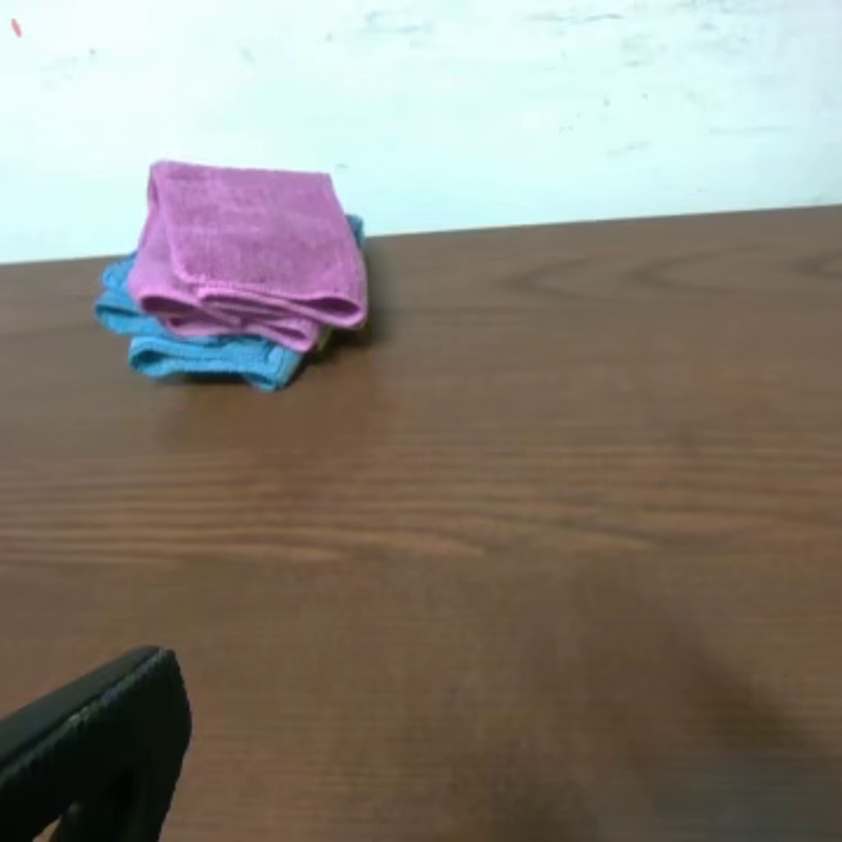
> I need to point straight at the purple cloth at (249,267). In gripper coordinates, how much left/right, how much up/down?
15.3 cm to the left, 3.5 cm down
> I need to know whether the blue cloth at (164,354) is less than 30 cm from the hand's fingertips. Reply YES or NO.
NO
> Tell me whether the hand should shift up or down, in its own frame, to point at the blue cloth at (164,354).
down
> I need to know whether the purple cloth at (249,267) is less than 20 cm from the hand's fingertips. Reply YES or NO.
NO
